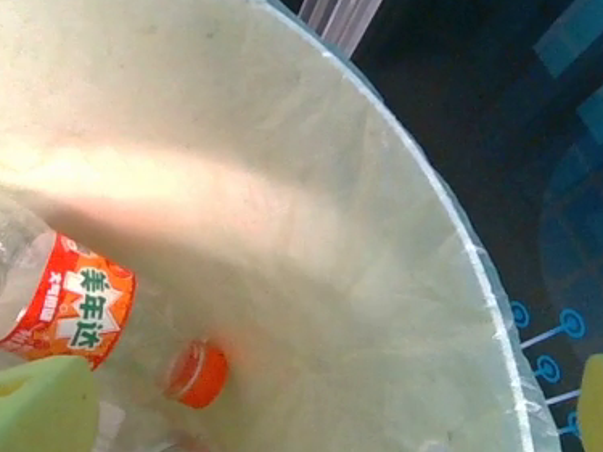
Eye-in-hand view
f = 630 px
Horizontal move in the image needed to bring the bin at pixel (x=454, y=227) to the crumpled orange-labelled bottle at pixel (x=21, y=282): left.
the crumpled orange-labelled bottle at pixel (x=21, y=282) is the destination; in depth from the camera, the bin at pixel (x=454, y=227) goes farther
